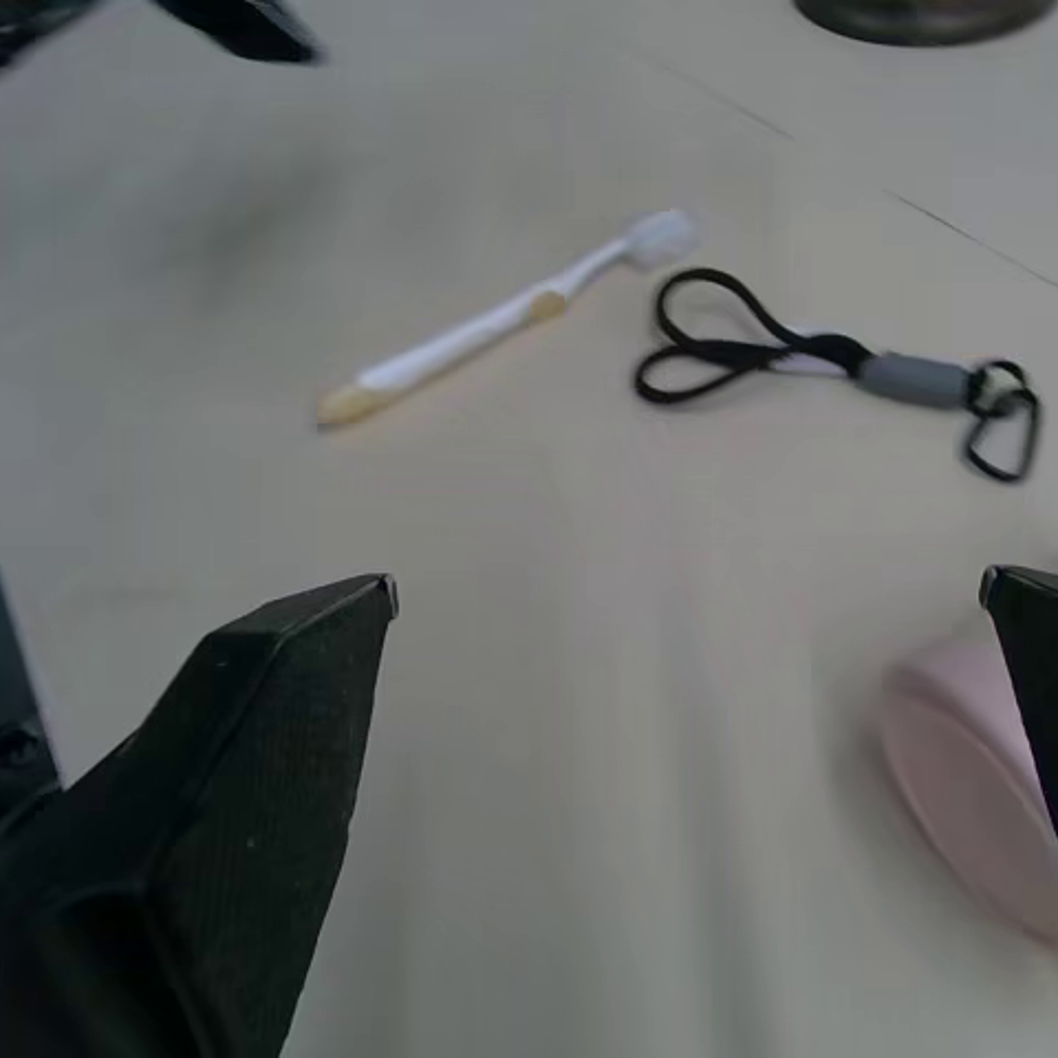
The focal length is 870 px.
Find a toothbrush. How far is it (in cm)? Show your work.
Position in the image: (657, 241)
Endpoints: (317, 412), (691, 223)
Apparent span = sqrt((691 - 317)^2 + (412 - 223)^2) = 419 px
Real span: about 17.8 cm
Depth = focal length * real span / apparent span = 870 * 17.8 / 419 = 37.0 cm
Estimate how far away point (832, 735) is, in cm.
24.3
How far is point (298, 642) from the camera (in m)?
0.076
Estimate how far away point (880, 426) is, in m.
0.310
